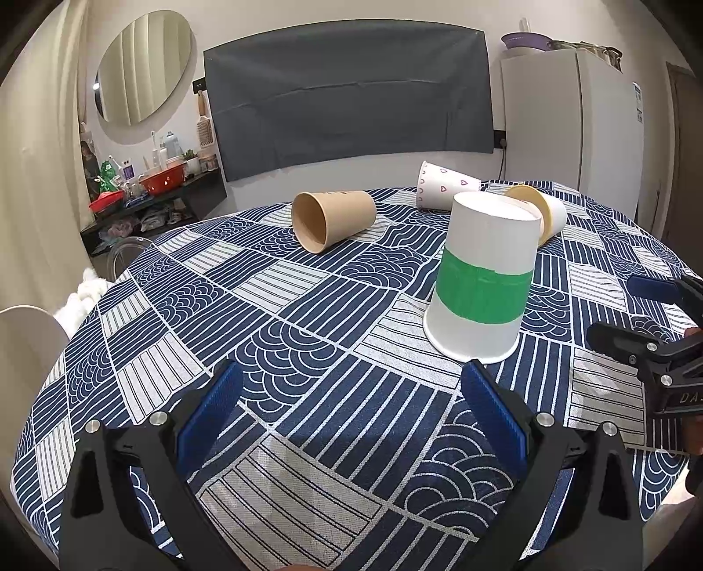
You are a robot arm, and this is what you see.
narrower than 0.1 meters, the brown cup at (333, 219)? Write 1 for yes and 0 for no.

1

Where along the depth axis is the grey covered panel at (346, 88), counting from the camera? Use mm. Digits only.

813

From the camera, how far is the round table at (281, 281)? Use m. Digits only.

0.262

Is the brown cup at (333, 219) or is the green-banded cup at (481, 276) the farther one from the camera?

brown cup

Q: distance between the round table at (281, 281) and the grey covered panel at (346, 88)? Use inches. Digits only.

36.1

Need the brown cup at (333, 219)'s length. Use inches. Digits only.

4.0

